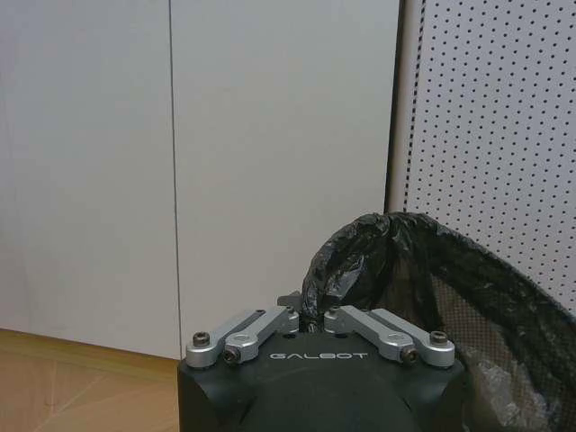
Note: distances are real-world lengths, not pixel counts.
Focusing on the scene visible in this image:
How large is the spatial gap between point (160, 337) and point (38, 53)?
25.18 inches

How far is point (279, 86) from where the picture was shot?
616 millimetres

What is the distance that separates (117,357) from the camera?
0.851 m

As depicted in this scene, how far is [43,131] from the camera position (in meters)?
0.738

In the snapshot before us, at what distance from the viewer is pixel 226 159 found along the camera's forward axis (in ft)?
2.168

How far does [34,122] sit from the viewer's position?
74.0cm

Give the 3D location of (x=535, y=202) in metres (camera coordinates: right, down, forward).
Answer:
(0.398, -0.028, 0.569)

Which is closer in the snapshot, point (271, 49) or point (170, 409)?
point (271, 49)

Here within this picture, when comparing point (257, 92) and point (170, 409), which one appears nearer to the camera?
point (257, 92)

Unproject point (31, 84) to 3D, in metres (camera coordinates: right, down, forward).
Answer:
(-0.534, -0.282, 0.724)

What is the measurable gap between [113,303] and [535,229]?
83.6cm

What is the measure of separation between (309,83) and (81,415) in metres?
0.777

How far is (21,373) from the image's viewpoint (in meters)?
0.825

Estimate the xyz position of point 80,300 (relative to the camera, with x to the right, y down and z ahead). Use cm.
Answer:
(-47.6, 18.2, 79.7)

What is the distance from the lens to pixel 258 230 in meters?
0.674

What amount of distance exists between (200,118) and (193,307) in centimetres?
38.3

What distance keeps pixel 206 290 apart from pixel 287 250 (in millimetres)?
195

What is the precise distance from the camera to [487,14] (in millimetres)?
540

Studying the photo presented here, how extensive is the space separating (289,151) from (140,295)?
0.448 metres

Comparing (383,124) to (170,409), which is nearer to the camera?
(383,124)

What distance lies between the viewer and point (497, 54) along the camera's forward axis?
54.5 cm
